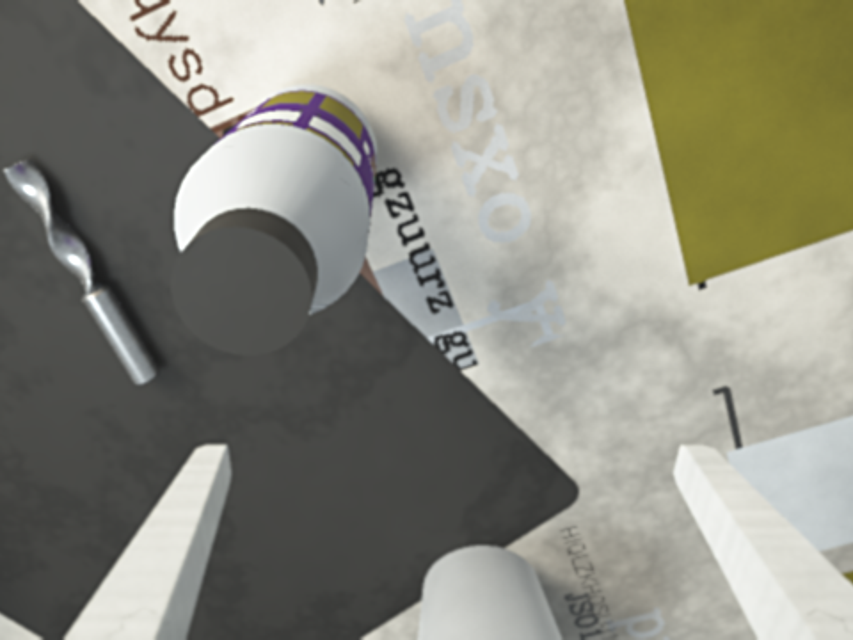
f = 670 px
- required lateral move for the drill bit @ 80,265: left
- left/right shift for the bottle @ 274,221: left 34 millimetres
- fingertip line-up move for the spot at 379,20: left 13 millimetres, then up 51 millimetres
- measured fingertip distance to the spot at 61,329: 242 millimetres
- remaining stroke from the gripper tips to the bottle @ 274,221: 55 millimetres
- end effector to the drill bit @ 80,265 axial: 166 millimetres
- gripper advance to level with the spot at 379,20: 174 millimetres
